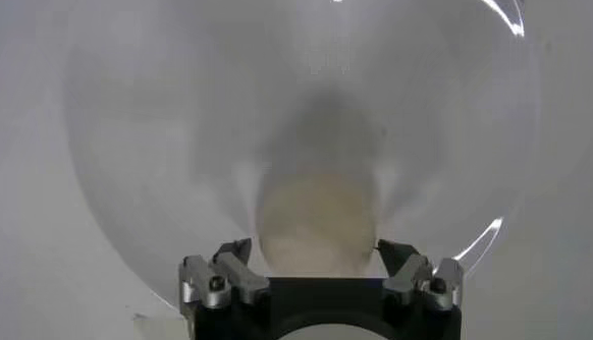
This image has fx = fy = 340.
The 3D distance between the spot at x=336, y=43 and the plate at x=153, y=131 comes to 14.1 centimeters.
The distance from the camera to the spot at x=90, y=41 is 21.6 centimeters.
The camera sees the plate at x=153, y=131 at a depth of 23.1 centimeters.
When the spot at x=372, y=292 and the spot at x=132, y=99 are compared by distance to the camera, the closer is the spot at x=372, y=292.
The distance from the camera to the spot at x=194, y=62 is 22.7 centimeters.
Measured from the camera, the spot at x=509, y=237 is 26.3 centimeters away.
